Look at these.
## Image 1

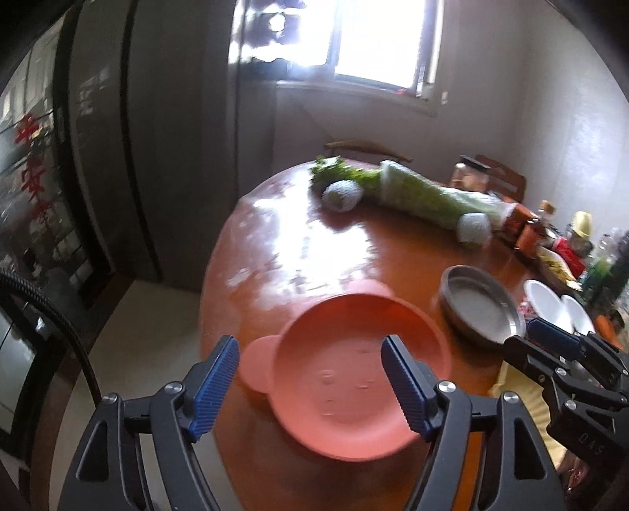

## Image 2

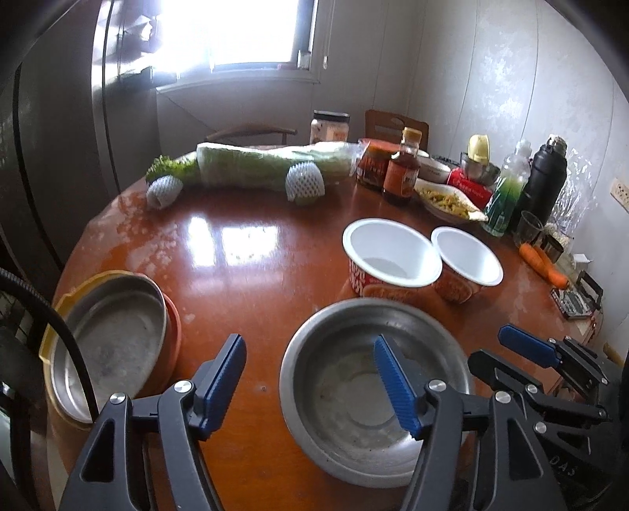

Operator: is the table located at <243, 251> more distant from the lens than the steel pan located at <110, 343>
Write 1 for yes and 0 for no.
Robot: 1
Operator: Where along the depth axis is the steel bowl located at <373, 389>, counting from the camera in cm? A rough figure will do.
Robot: Looks like 18 cm.
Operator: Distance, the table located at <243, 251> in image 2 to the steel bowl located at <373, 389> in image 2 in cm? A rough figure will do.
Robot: I get 22 cm.
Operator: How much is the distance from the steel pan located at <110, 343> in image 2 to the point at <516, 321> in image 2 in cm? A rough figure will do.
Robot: The distance is about 48 cm.
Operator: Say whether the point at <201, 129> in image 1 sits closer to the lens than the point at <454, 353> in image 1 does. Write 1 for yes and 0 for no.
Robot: 0
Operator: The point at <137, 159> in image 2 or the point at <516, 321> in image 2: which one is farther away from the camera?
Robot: The point at <137, 159> in image 2 is the farther one.
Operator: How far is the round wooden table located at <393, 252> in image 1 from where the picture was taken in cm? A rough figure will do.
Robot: Maybe 34 cm.
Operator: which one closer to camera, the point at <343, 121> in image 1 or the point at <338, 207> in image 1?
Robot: The point at <338, 207> in image 1 is closer.
